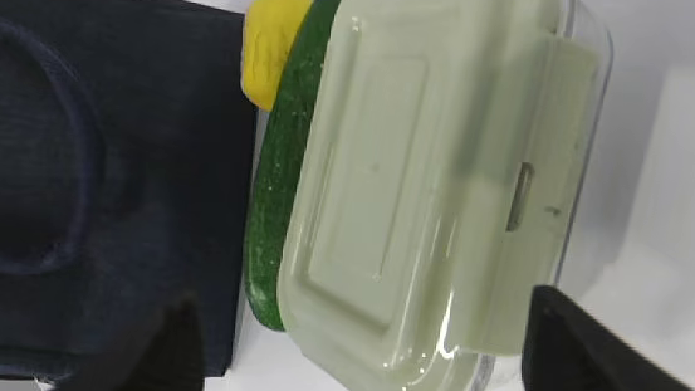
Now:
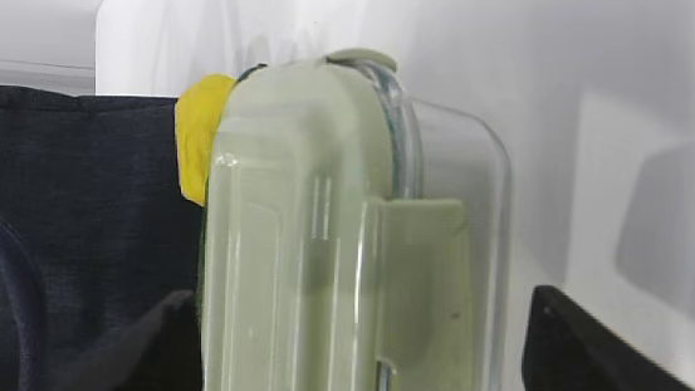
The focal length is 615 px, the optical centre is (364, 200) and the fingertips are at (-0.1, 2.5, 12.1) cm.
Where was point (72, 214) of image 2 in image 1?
[127, 93]
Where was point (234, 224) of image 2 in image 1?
[358, 79]
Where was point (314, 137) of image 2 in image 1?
out of view
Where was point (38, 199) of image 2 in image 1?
[98, 72]
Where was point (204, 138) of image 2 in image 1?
[275, 39]
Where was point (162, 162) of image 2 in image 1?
[215, 65]
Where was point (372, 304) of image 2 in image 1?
[529, 116]
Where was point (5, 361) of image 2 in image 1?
[42, 217]
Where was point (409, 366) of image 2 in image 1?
[542, 174]
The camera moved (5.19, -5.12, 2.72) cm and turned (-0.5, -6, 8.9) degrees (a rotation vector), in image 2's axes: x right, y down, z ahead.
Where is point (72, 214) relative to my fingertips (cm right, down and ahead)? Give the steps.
In image 1: (127, 93)
Lens distortion: small
Without the rotation = (127, 93) rotated by (0.5, 6, -8.9) degrees = (184, 123)
Disparity in x = 184 − 72 = 112 px
Pixels from centre = 184 − 364 = -180 px
Depth = (focal length × move right − pixels from centre × move ahead) / disparity = (615 × 5.19 − (-180) × 2.72) / 112 = (3191.85 − (-489.6)) / 112 = 3681.45 / 112 = 32.9 cm
Right of the camera = (x − centre x) × depth / focal length = (72 − 364) × 32.9 / 615 = -15.6 cm
Down from the camera = (y − centre y) × depth / focal length = (214 − 200) × 32.9 / 615 = 0.7 cm
From the fingertips = (right, down, depth) − fingertips = (-15.6, 0.7, 32.9) − (-0.1, 2.5, 12.1) = (-15.5, -1.8, 20.8) cm
Would closing now pinch that exact spot? no
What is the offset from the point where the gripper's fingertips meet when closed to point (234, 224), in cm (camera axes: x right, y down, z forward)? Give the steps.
In image 1: (358, 79)
Lens distortion: small
Without the rotation = (358, 79) rotated by (0.5, 6, -8.9) degrees = (403, 70)
Disparity in x = 403 − 234 = 169 px
Pixels from centre = 403 − 364 = 39 px
Depth = (focal length × move right − pixels from centre × move ahead) / disparity = (615 × 5.19 − 39 × 2.72) / 169 = (3191.85 − 106.08) / 169 = 3085.77 / 169 = 18.3 cm
Right of the camera = (x − centre x) × depth / focal length = (234 − 364) × 18.3 / 615 = -3.9 cm
Down from the camera = (y − centre y) × depth / focal length = (224 − 200) × 18.3 / 615 = 0.7 cm
From the fingertips = (right, down, depth) − fingertips = (-3.9, 0.7, 18.3) − (-0.1, 2.5, 12.1) = (-3.8, -1.8, 6.2) cm
Would closing now pinch that exact spot? no
